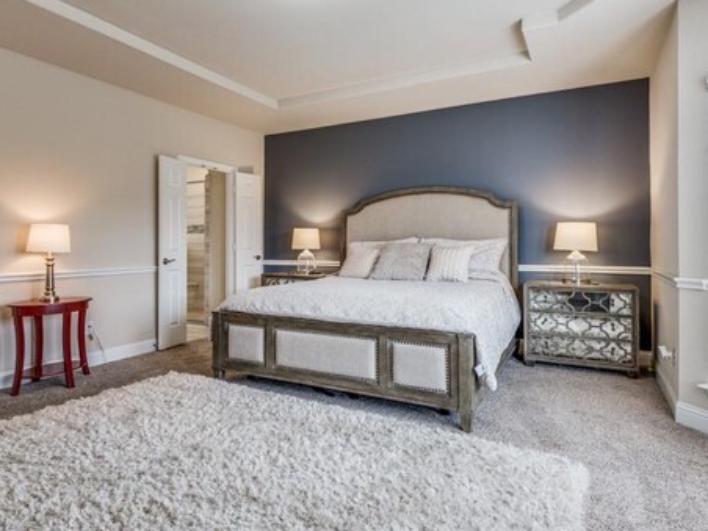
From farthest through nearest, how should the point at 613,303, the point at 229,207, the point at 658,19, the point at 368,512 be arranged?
the point at 229,207, the point at 613,303, the point at 658,19, the point at 368,512

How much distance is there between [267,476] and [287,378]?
119cm

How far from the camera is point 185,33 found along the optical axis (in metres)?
3.23

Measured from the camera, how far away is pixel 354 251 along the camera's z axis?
15.9 feet

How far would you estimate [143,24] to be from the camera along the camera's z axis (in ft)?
10.1

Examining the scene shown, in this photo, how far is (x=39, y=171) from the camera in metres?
3.52

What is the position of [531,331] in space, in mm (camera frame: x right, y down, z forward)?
(1553, 566, 4092)

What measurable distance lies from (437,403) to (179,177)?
3451 millimetres

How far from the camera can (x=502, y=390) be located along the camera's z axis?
338 cm

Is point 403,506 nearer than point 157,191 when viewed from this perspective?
Yes

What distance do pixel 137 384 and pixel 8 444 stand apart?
1022 mm

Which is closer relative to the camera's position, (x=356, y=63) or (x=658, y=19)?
(x=658, y=19)

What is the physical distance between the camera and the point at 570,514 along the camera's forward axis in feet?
6.05

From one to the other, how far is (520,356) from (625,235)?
144 centimetres

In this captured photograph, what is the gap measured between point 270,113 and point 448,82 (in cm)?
201

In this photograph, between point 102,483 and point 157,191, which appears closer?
point 102,483

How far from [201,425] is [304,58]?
294 centimetres

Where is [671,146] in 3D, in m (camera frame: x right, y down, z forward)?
(2.07, -0.78, 3.00)

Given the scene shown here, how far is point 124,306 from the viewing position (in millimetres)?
4252

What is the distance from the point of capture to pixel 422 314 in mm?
2809

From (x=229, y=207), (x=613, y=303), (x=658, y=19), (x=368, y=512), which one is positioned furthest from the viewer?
(x=229, y=207)

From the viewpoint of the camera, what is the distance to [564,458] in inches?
91.6

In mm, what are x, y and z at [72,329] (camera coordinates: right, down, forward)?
(-2406, 542, 3839)
